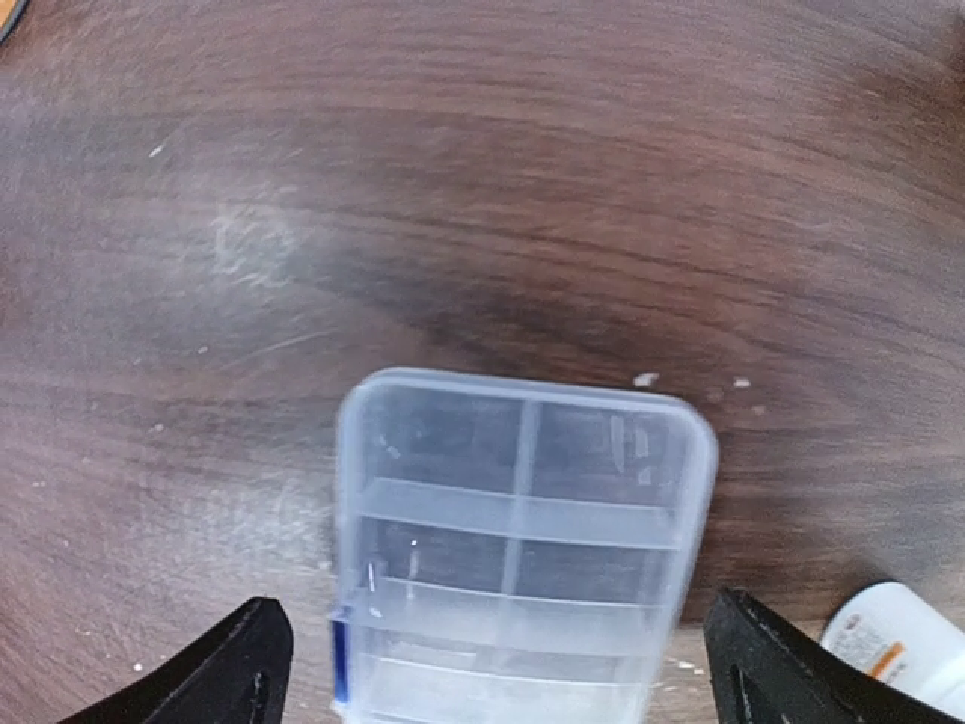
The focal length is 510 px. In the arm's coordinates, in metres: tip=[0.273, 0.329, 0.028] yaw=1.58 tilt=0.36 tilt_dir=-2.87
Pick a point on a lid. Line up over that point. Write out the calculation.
Lid: at (520, 519)
Where the gripper would land: (504, 594)
Gap right in the picture ≈ 0.004 m
Gap up in the picture ≈ 0.019 m
Picture right, in the arm's axes = (cos(yaw), sin(yaw)) = (cos(1.58), sin(1.58)) = (-0.009, 1.000)
Picture up, in the arm's axes = (-sin(yaw), cos(yaw)) = (-1.000, -0.009)
Move = gap right · picture right + gap up · picture up = 0.004 · (-0.009, 1.000) + 0.019 · (-1.000, -0.009) = (-0.019, 0.004) m
Target = tip + move = (0.273, 0.329) + (-0.019, 0.004) = (0.254, 0.333) m
Length of the move = √((-0.019)² + 0.004²) = 0.019 m
Lined up already (within 0.02 m)? 0.019 < 0.02, so yes
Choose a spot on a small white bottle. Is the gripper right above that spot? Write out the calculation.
Small white bottle: at (885, 632)
Where the gripper would land: (504, 594)
Gap right in the picture ≈ 0.093 m
Gap up in the picture ≈ -0.012 m
Picture right, in the arm's axes = (cos(yaw), sin(yaw)) = (cos(1.58), sin(1.58)) = (-0.009, 1.000)
Picture up, in the arm's axes = (-sin(yaw), cos(yaw)) = (-1.000, -0.009)
Move = gap right · picture right + gap up · picture up = 0.093 · (-0.009, 1.000) + (-0.012) · (-1.000, -0.009) = (0.011, 0.093) m
Target = tip + move = (0.273, 0.329) + (0.011, 0.093) = (0.284, 0.422) m
Length of the move = √(0.011² + 0.093²) = 0.094 m
Lined up (within 0.02 m)? 0.094 ≥ 0.02, so no
